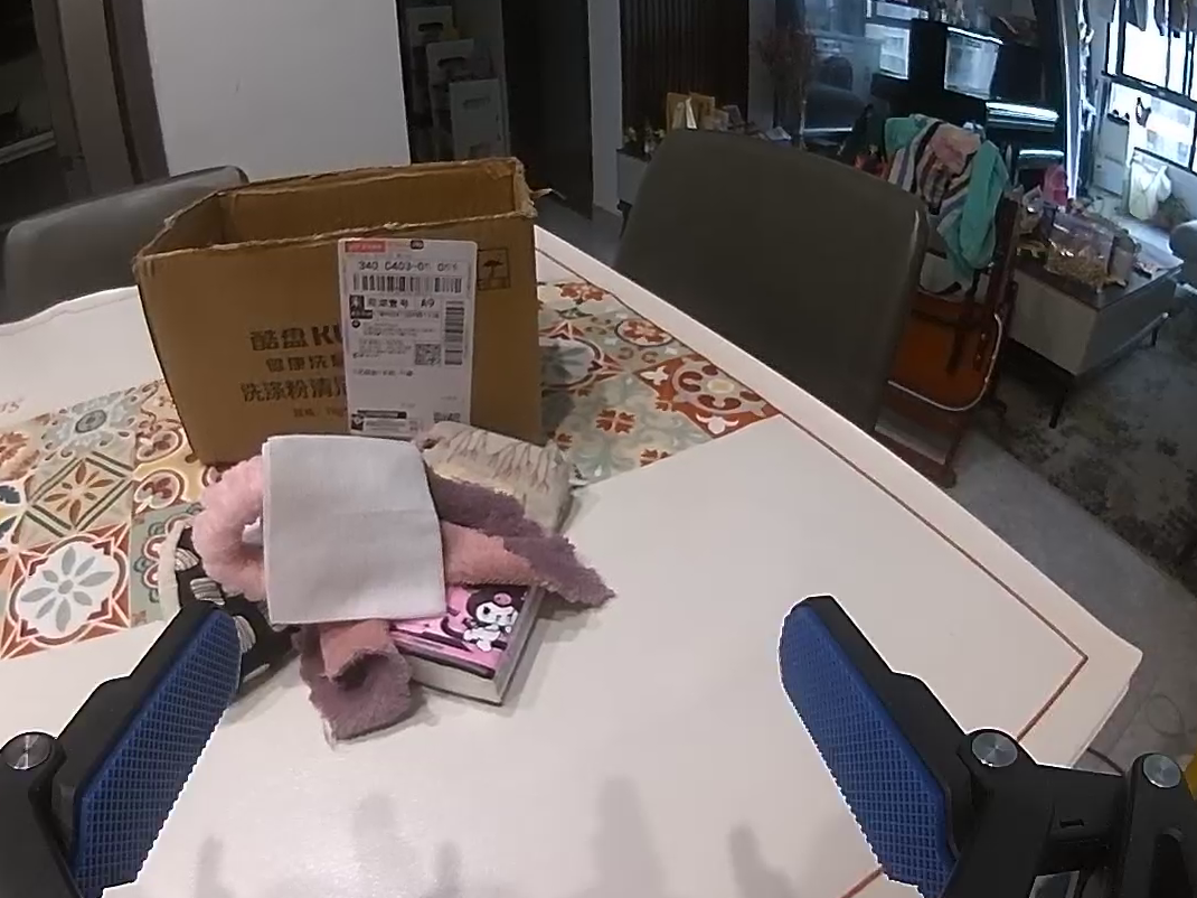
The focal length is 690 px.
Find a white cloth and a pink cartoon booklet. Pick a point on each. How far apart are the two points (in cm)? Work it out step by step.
White cloth: pixel (351, 531), depth ≈ 27.7 cm
Pink cartoon booklet: pixel (463, 652), depth ≈ 26.9 cm
Difference in the image plane ≈ 6.7 cm
Depth difference = 27.7 - 26.9 = 0.8 cm
Distance = √(difference in the image plane² + depth difference²) = √(6.7² + 0.8²) = 6.7 cm
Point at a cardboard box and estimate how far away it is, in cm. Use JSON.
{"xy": [239, 278], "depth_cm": 35.3}
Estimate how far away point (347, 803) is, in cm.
23.6
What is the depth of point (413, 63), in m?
3.653
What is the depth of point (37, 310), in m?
0.730
